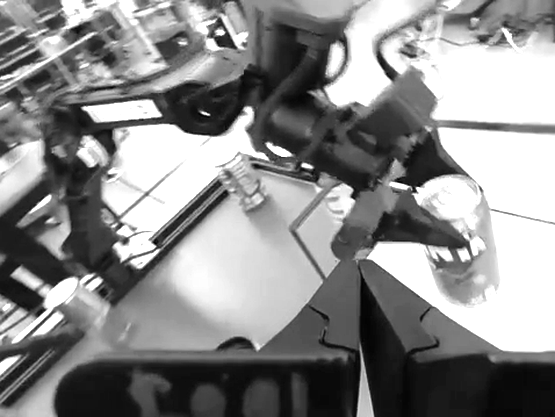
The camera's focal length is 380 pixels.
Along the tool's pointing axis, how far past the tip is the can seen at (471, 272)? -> About 208 millimetres along the axis.
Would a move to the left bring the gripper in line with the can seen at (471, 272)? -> No
